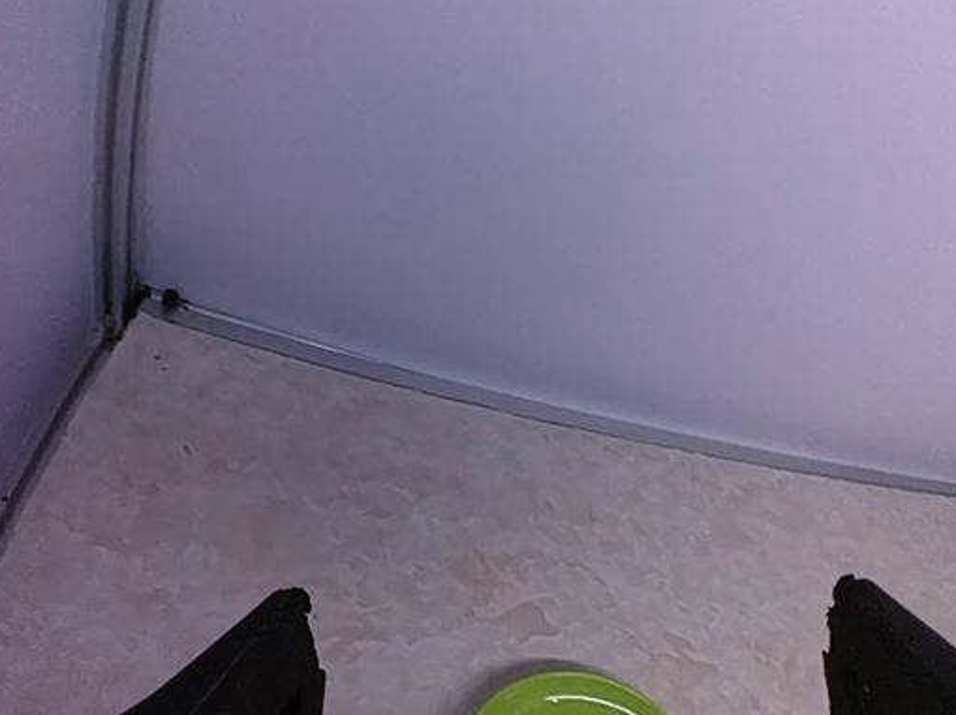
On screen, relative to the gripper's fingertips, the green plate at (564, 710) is lower.
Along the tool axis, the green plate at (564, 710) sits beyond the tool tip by 5.4 inches.
